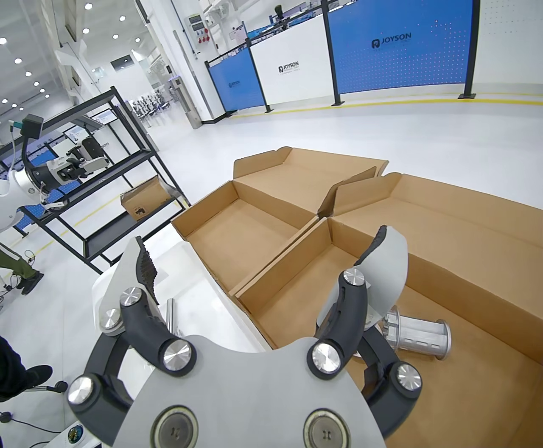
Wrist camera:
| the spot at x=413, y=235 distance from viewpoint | 11.7 in. |
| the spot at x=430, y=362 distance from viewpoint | 8.9 in. |
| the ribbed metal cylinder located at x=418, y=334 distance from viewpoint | 8.9 in. |
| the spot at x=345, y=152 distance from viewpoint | 69.1 in. |
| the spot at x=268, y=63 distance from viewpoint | 121.2 in. |
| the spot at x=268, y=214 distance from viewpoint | 21.5 in. |
